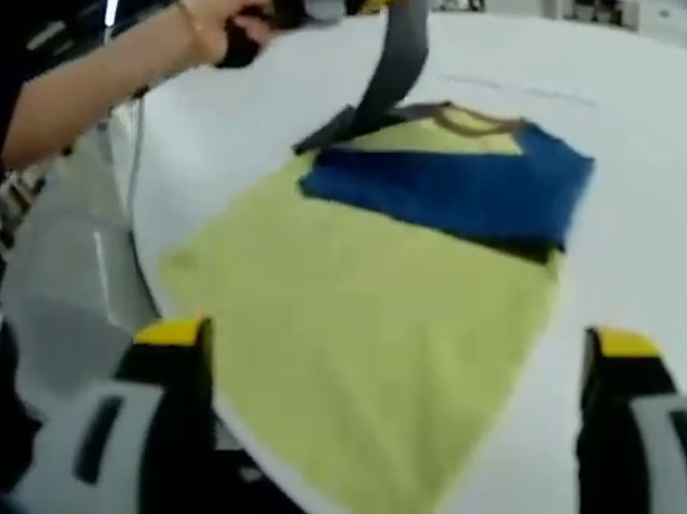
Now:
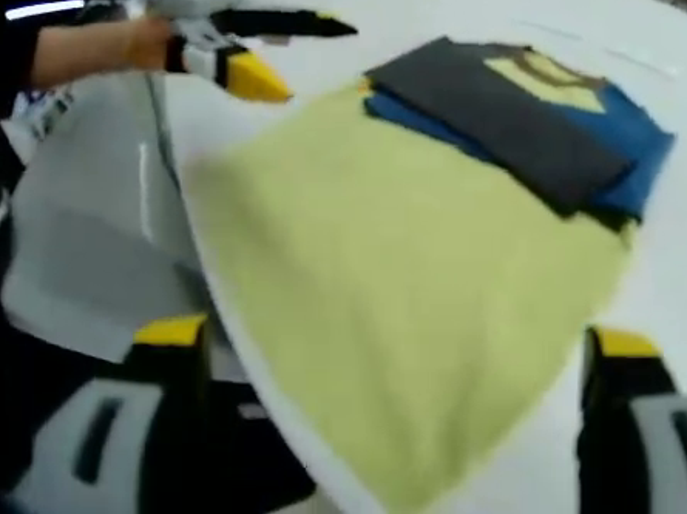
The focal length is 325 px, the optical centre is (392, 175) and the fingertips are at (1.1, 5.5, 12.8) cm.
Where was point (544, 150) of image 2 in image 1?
[465, 199]
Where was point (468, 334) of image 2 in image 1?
[417, 372]
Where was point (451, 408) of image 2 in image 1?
[415, 437]
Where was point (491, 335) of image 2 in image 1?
[438, 374]
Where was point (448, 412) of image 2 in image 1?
[413, 440]
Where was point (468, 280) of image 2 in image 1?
[410, 329]
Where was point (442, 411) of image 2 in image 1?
[407, 439]
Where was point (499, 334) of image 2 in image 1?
[445, 372]
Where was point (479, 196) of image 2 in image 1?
[410, 254]
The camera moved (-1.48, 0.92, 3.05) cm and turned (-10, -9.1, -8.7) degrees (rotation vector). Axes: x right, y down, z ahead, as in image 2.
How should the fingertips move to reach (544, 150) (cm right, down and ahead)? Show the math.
Same point in image 1: (465, 199)
Lens distortion: too large to triangulate
Depth by eye ≈ 25.8 cm
Right of the camera ≈ 13.1 cm
Down from the camera ≈ -2.2 cm
Offset = (right, down, depth) − fingertips = (13.1, -2.2, 25.8) − (1.1, 5.5, 12.8) = (12.0, -7.7, 13.0) cm
Is that point where the fingertips would close? no
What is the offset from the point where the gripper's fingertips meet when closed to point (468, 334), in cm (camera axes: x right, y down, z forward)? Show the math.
Same point in image 1: (417, 372)
Lens distortion: too large to triangulate
Depth by eye ≈ 17.1 cm
Right of the camera ≈ 4.5 cm
Down from the camera ≈ 9.3 cm
Offset = (right, down, depth) − fingertips = (4.5, 9.3, 17.1) − (1.1, 5.5, 12.8) = (3.4, 3.8, 4.3) cm
Is that point where the fingertips would close? no
